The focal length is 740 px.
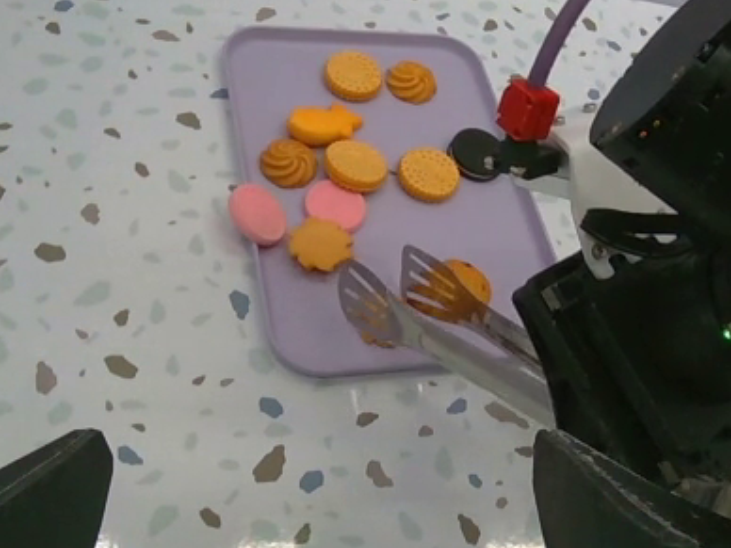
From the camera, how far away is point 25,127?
50.9 centimetres

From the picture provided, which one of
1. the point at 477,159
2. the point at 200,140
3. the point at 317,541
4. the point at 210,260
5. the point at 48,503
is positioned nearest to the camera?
the point at 48,503

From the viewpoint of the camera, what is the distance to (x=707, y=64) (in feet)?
0.599

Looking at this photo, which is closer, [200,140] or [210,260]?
[210,260]

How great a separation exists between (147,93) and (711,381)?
0.443 metres

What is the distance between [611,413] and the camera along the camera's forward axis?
0.279 m

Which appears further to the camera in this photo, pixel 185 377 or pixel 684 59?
pixel 185 377

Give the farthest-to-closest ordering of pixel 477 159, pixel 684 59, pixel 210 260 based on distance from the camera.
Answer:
pixel 477 159
pixel 210 260
pixel 684 59

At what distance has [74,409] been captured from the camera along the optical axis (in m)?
0.412

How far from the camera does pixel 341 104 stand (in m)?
0.590

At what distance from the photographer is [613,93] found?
0.726 ft

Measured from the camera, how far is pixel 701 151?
0.194 metres

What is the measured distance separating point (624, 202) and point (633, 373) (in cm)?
6.5

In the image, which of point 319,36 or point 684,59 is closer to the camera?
point 684,59

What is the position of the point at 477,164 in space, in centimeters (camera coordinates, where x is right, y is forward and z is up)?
(8.6, 57.4, 8.4)

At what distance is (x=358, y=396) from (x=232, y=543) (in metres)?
0.118

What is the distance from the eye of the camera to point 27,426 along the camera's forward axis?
40.0 centimetres

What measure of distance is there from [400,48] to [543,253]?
0.225 meters

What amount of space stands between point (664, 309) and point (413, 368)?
0.753 ft

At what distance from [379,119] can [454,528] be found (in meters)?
0.321

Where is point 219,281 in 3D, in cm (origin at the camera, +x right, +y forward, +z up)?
(-9.5, 48.0, -0.5)

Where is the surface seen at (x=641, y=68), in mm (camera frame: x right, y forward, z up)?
(78, 212, 58)

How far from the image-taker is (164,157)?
1.717ft
